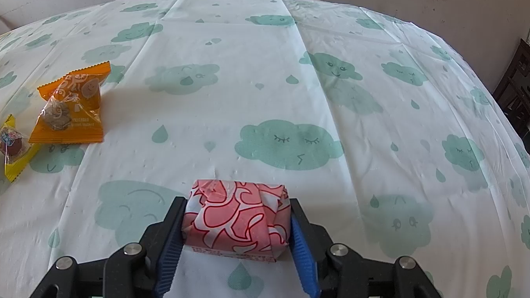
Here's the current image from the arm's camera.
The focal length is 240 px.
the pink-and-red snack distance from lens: 10 centimeters.
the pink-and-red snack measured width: 5 centimeters.
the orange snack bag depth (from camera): 15 centimeters.
